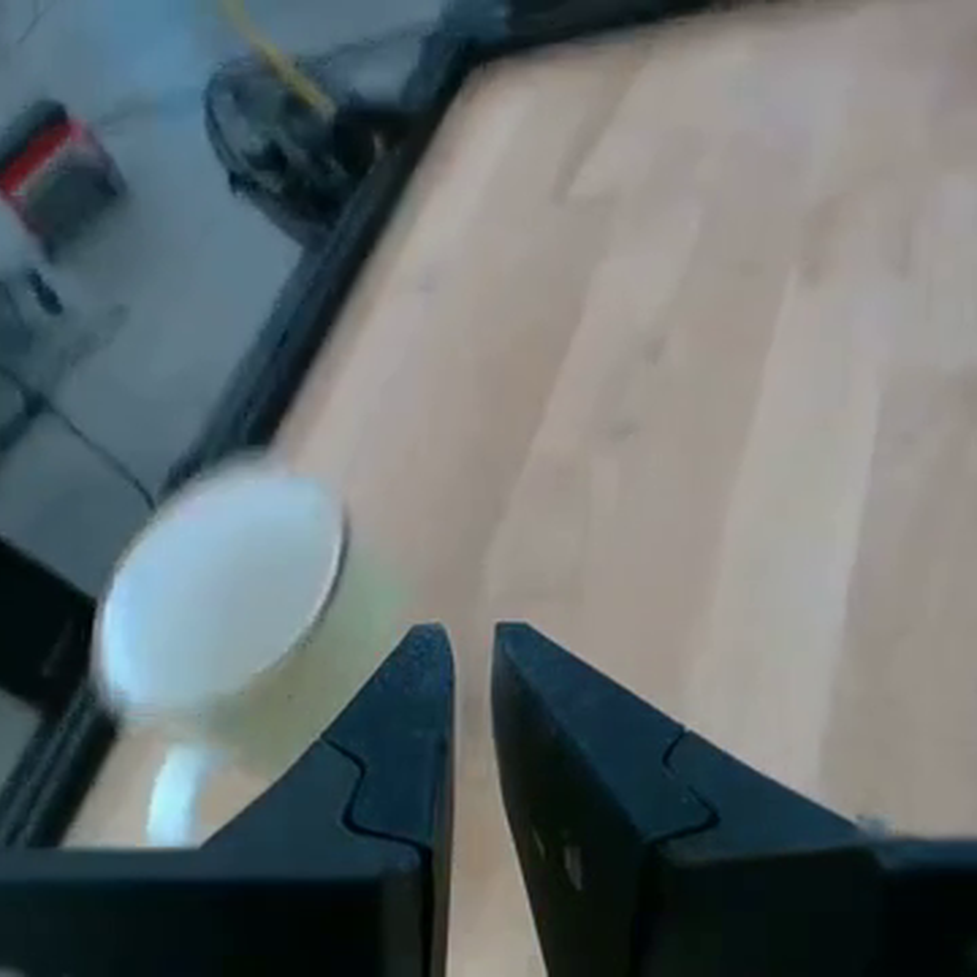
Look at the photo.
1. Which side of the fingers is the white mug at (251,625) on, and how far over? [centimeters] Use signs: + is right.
-5.3
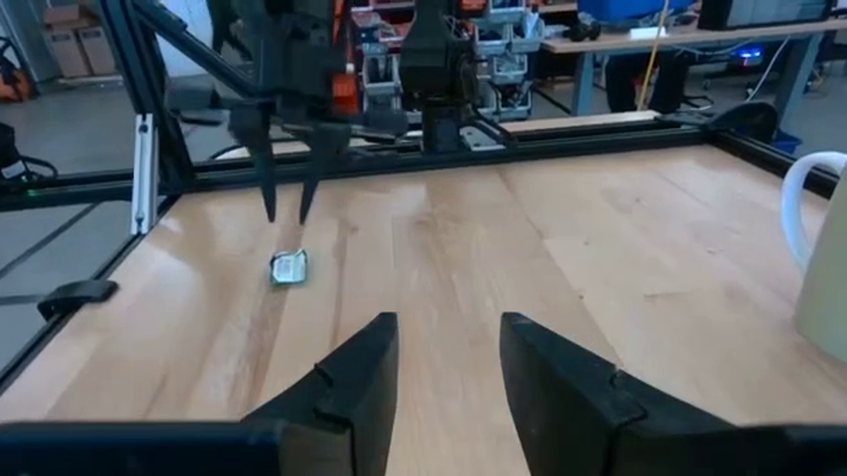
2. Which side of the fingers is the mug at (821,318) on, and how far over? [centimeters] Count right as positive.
25.2
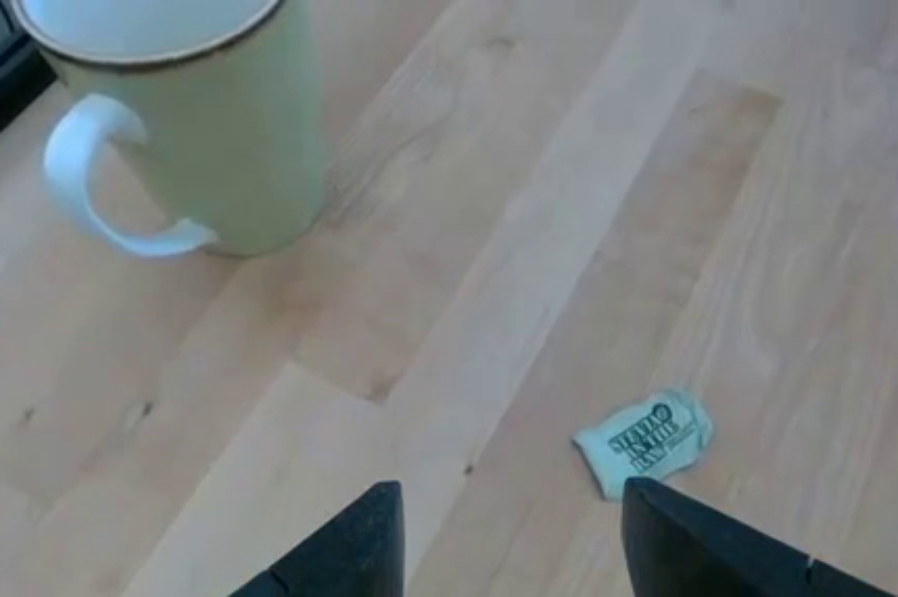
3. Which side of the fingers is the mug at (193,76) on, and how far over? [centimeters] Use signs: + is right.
-9.3
